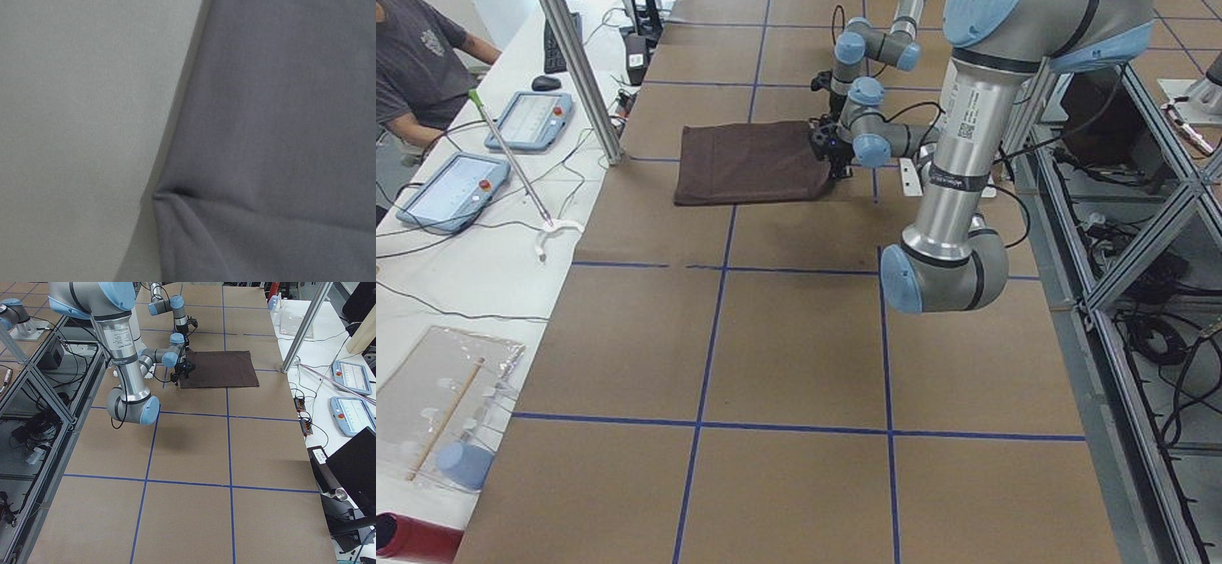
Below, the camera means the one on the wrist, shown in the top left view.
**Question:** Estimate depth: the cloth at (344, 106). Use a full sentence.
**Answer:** The estimated depth of the cloth at (344, 106) from the camera is 0.229 m.

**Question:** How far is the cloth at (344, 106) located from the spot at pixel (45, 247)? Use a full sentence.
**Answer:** Measured point to point, the cloth at (344, 106) and the spot at pixel (45, 247) are 0.163 m apart.

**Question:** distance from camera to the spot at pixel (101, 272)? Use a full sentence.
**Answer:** The spot at pixel (101, 272) has a depth from the camera of 0.194 m.

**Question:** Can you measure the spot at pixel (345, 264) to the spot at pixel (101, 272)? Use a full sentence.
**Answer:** The actual distance between the spot at pixel (345, 264) and the spot at pixel (101, 272) is close to 0.119 m.

